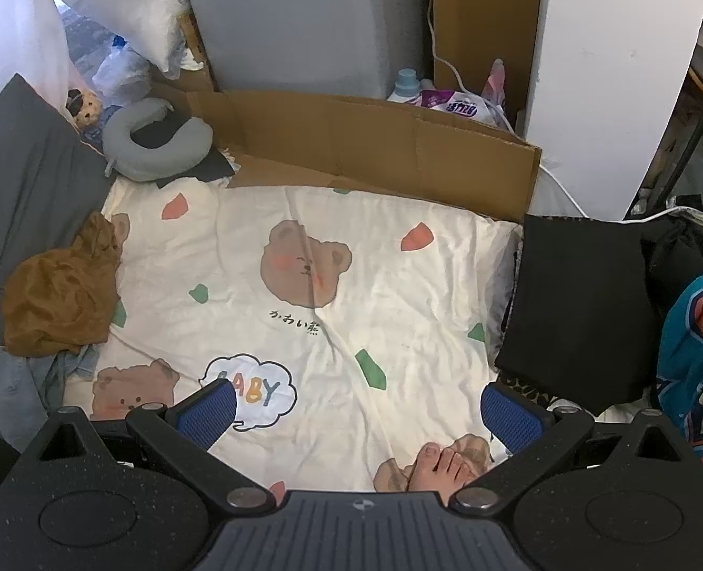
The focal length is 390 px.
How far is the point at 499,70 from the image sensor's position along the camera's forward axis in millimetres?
738

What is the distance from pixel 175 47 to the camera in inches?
31.64

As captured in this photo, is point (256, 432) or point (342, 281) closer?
point (256, 432)

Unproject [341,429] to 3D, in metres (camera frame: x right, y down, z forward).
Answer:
(-0.018, 0.235, 0.611)

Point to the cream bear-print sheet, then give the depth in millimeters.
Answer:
(316, 272), 793 millimeters

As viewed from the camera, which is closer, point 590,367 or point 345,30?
point 590,367

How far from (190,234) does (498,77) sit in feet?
2.611

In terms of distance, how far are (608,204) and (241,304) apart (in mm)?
776

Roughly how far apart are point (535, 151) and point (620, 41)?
269 mm

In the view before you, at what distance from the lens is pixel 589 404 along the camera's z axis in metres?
0.537

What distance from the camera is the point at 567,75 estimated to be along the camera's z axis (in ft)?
1.641

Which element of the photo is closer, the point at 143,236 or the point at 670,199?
the point at 670,199

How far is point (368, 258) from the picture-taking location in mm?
791

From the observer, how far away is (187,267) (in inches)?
33.06

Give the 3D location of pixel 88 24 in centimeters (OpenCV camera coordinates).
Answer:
(-80.5, -79.0, 77.7)

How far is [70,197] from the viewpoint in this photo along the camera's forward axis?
823mm

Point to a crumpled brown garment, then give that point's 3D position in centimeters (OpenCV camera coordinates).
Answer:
[61, 293], at (-68.5, 1.5, 73.8)

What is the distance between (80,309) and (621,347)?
1.104m

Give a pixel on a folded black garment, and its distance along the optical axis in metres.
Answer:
(580,303), 0.579 metres

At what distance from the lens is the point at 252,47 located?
2.671 feet
